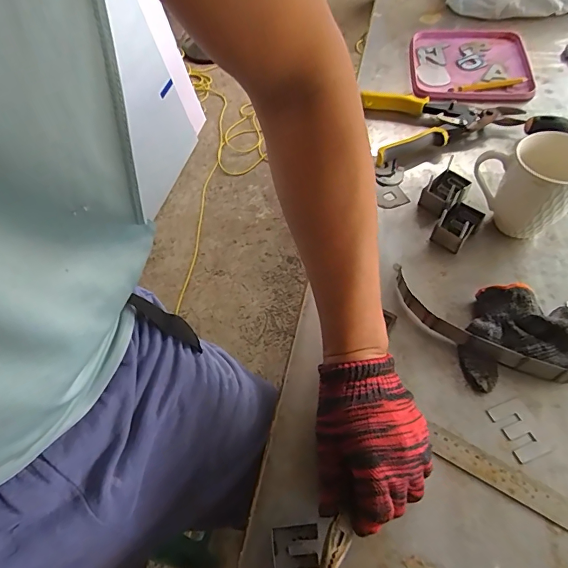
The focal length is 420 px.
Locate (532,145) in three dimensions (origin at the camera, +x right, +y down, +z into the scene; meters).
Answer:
(0.310, -0.173, 0.547)

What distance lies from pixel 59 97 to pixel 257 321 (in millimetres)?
1172

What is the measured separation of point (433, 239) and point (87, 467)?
0.46 m

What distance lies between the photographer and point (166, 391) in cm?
39.0

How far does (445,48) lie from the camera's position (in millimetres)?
764

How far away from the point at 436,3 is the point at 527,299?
75.4 centimetres

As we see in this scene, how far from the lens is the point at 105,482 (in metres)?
0.34

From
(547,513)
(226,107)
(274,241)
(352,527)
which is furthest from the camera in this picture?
(226,107)

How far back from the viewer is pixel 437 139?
0.63 m

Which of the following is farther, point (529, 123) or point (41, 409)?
point (529, 123)

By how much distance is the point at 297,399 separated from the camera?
43.3 centimetres

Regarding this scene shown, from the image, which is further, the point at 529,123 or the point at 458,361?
the point at 529,123

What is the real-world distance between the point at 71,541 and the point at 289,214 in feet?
1.06

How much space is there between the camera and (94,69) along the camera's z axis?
0.19 meters

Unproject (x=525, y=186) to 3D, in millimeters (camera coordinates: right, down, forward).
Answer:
(265, -107, 481)

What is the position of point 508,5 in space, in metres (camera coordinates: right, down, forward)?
(0.405, -0.504, 0.798)

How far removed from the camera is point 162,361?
404mm

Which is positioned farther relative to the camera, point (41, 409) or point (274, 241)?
point (274, 241)

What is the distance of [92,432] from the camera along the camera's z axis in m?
0.34

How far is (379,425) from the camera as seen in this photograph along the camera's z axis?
33.7 centimetres

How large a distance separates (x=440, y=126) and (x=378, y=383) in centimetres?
43.7

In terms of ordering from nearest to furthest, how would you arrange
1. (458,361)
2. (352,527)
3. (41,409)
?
(41,409), (352,527), (458,361)

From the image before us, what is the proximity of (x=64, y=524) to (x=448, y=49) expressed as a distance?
2.893ft
